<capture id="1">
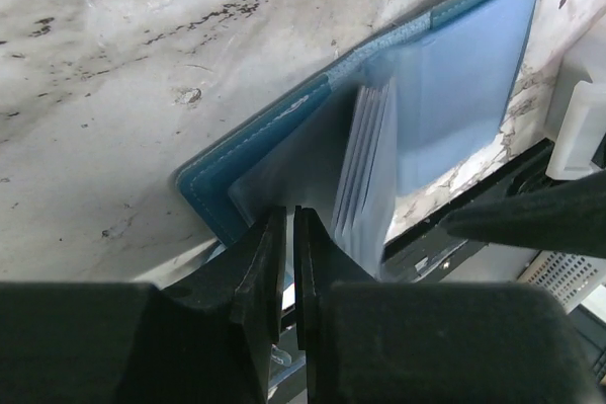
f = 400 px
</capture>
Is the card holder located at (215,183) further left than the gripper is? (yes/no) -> yes
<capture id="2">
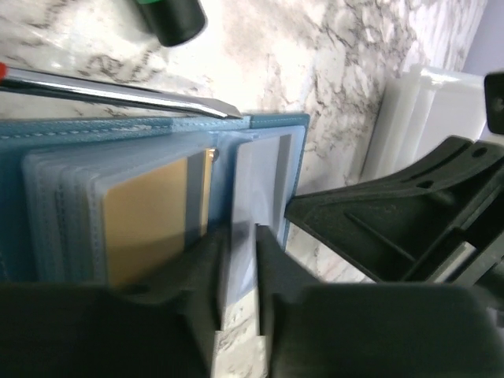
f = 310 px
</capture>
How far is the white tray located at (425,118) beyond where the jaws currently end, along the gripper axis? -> 5.3 in
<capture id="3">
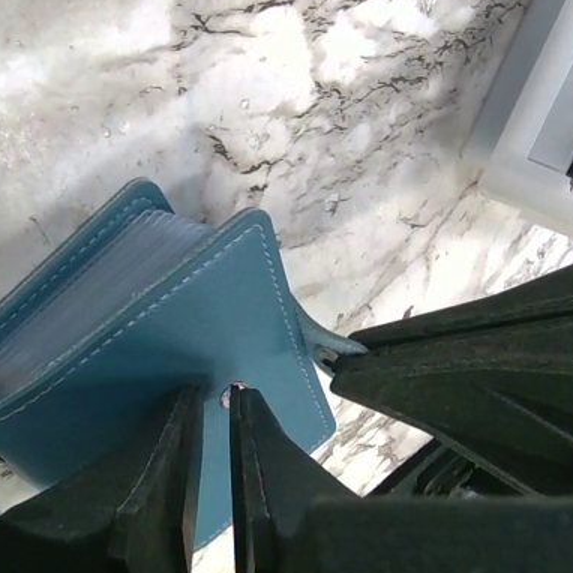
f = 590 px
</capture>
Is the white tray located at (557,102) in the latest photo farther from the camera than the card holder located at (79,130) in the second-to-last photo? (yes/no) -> yes
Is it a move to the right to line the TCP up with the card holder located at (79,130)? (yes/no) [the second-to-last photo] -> no
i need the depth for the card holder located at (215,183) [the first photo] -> 5.0 in
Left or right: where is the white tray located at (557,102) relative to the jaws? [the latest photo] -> right
